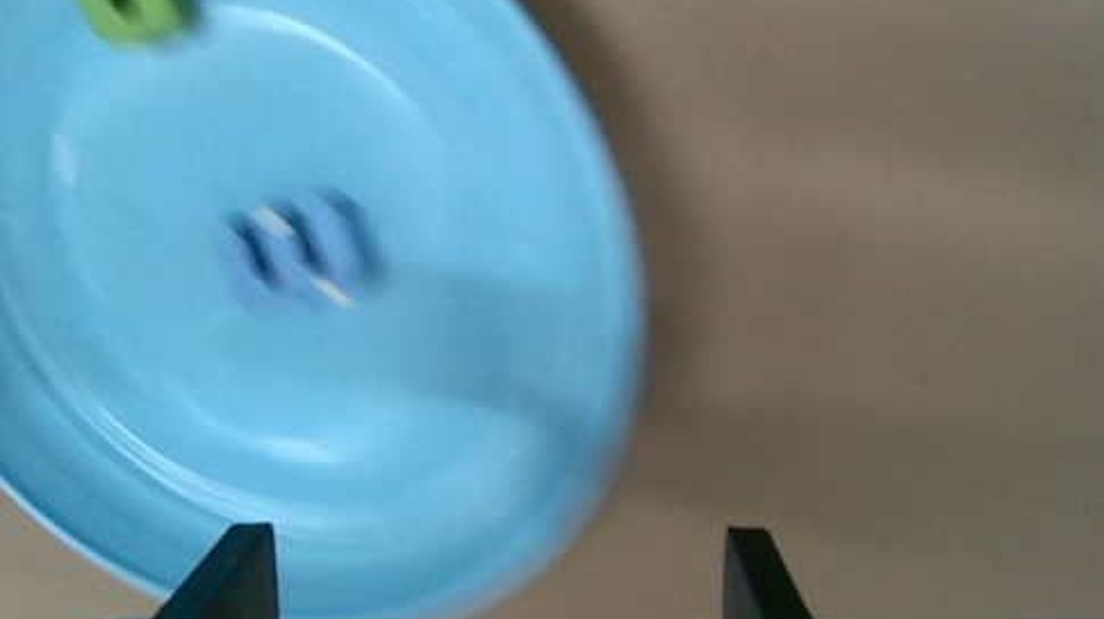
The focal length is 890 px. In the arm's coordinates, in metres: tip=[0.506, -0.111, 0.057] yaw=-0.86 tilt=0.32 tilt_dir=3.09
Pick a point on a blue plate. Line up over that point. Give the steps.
Blue plate: at (422, 424)
Spot straight below the gripper: (552, 457)
Offset right in the picture ≈ -0.037 m
Offset up in the picture ≈ -0.001 m
Picture right, in the arm's axes = (cos(yaw), sin(yaw)) = (cos(-0.86), sin(-0.86)) = (0.652, -0.758)
Picture up, in the arm's axes = (-sin(yaw), cos(yaw)) = (0.758, 0.652)
Move = offset right × picture right + offset up × picture up = -0.037 × (0.652, -0.758) + (-0.001) × (0.758, 0.652) = (-0.025, 0.027) m
New position = tip + move = (0.506, -0.111) + (-0.025, 0.027) = (0.481, -0.084) m
Length of the move = √((-0.025)² + 0.027²) = 0.037 m
Lined up to begin with (within 0.02 m)? 0.037 ≥ 0.02, so no
